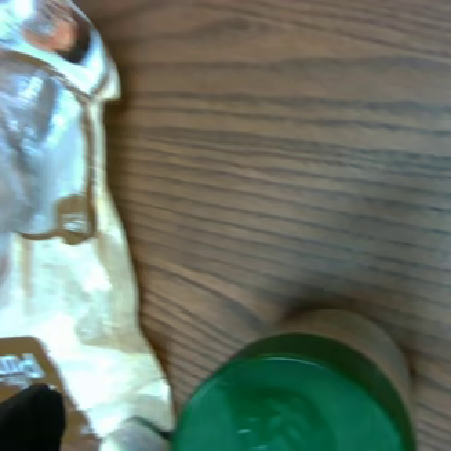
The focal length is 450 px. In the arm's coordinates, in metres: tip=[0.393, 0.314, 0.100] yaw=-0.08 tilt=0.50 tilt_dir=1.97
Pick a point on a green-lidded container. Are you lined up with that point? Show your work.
Green-lidded container: at (294, 429)
Going straight down, the gripper lands at: (289, 391)
Error right in the image ≈ 0.001 m
Error up in the image ≈ -0.010 m
Image right, in the arm's axes = (cos(yaw), sin(yaw)) = (cos(-0.08), sin(-0.08)) = (0.997, -0.080)
Image up, in the arm's axes = (-sin(yaw), cos(yaw)) = (0.080, 0.997)
Move = error right × image right + error up × image up = 0.001 × (0.997, -0.080) + (-0.010) × (0.080, 0.997) = (0.000, -0.010) m
Goal = tip + move = (0.393, 0.314) + (0.000, -0.010) = (0.393, 0.304) m
Distance to move = √(0.000² + (-0.010)²) = 0.010 m
Lined up (within 0.02 m)? 0.010 < 0.02, so yes
